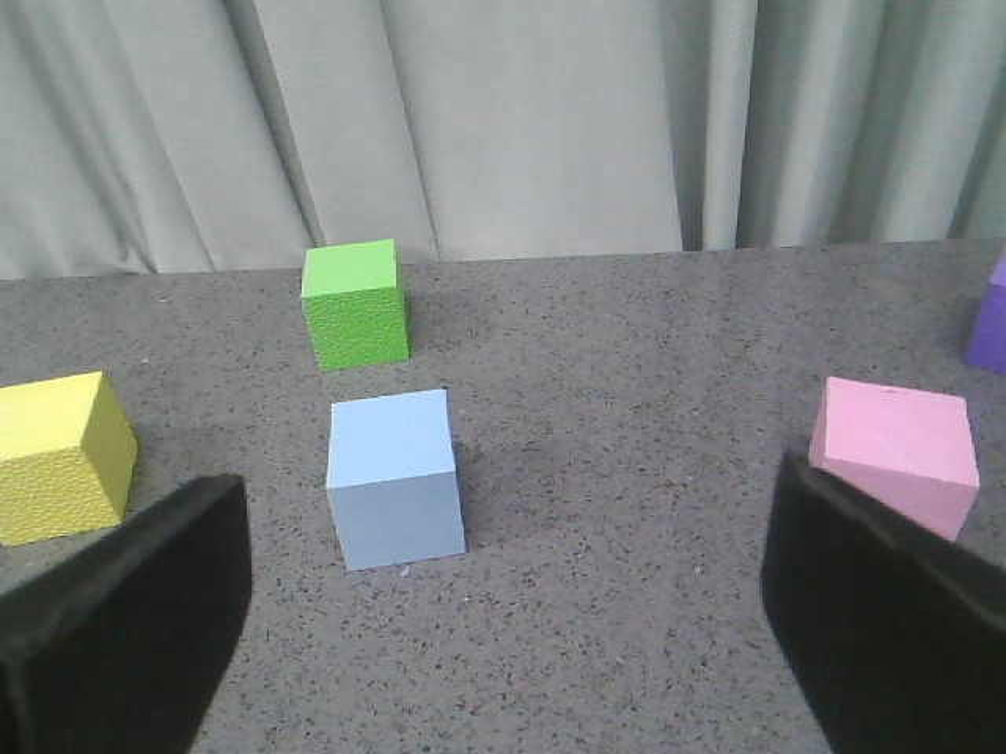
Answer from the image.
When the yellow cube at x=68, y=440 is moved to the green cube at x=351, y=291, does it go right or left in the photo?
Right
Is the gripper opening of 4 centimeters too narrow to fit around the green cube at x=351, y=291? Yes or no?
Yes
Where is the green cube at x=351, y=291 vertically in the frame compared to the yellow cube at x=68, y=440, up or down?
Up
